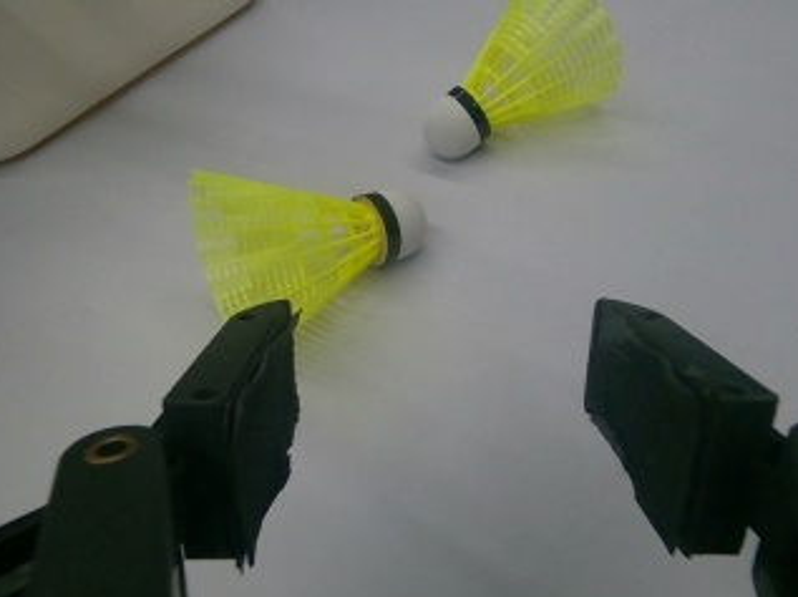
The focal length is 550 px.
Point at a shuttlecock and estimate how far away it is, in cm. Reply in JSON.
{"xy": [545, 71], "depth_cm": 22.6}
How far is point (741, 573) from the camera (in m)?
0.12
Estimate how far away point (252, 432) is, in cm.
7.6
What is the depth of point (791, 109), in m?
0.24
